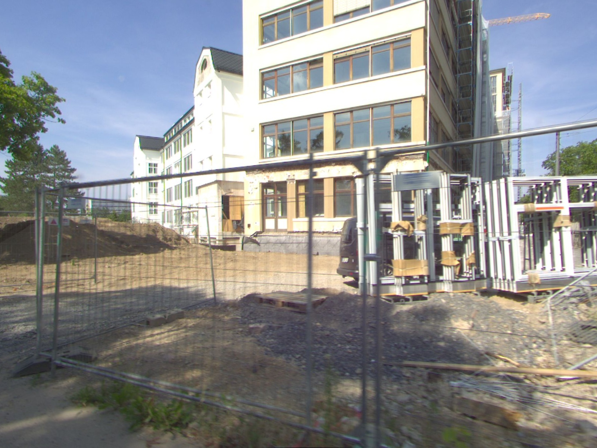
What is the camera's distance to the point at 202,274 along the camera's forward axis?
1248 cm

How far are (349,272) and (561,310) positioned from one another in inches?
173

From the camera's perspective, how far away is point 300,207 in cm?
2602

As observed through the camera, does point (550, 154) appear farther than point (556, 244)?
Yes

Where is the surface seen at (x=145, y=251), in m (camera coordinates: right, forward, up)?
(-8.43, 20.28, -1.45)

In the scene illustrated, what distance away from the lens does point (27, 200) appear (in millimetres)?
66360

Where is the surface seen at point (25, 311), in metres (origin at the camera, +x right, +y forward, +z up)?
(-5.34, 7.24, -1.65)

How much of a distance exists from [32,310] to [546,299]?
1032 cm

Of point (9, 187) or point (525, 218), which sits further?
point (9, 187)

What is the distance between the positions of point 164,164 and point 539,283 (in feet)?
251

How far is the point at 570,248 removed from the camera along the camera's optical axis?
7.57 metres

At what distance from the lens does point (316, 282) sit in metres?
10.6

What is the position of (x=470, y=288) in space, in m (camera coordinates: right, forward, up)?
(3.44, 7.25, -1.23)

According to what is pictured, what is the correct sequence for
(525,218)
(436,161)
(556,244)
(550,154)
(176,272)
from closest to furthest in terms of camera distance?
(556,244) < (525,218) < (176,272) < (436,161) < (550,154)

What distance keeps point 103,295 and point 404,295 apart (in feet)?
23.2

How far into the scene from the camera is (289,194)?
26.0 meters

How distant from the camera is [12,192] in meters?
67.2

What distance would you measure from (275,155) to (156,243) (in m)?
10.2

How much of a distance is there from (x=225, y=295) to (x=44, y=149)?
82150mm

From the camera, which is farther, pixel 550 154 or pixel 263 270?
pixel 550 154

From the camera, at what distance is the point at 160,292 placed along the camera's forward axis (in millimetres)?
9271

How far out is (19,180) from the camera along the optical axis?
67.9m

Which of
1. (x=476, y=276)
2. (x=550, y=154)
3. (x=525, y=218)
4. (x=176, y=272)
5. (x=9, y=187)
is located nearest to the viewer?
(x=476, y=276)
